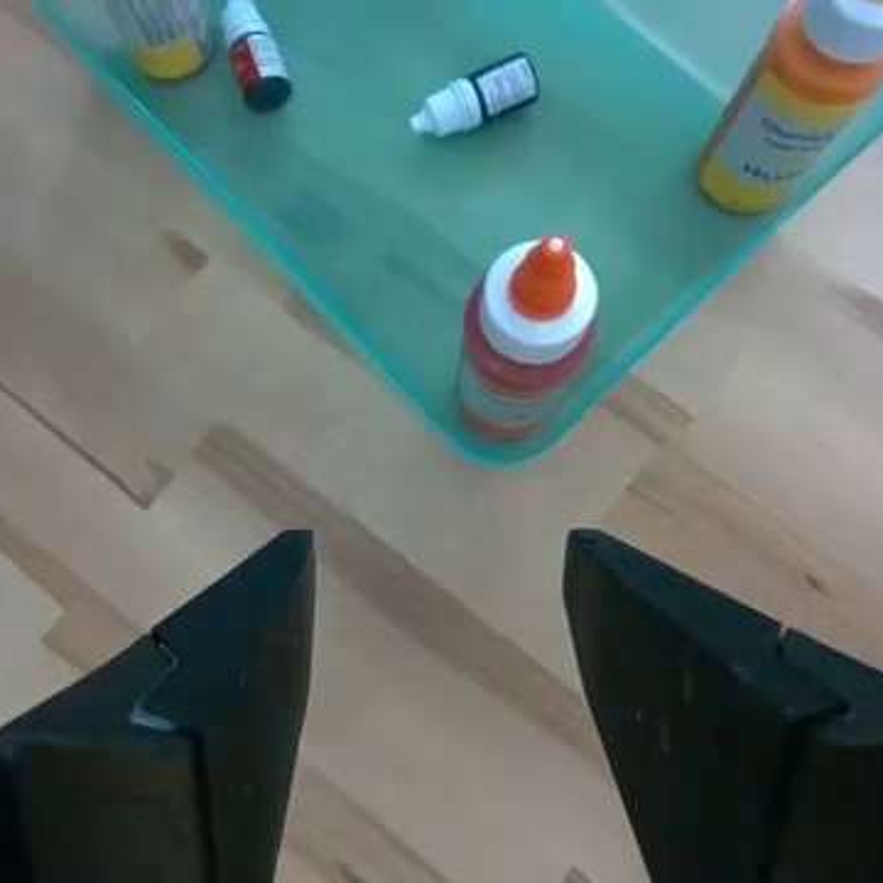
[request] Listing them left to right as the camera sees them, which should I name first, the orange bottle @ <803, 111> or the small dark bottle @ <477, 99>?
[reply] The small dark bottle.
[request] Looking through the back of a transparency of this image, is the orange bottle @ <803, 111> on the left or right of the small dark bottle @ <477, 99>?
[reply] Left.
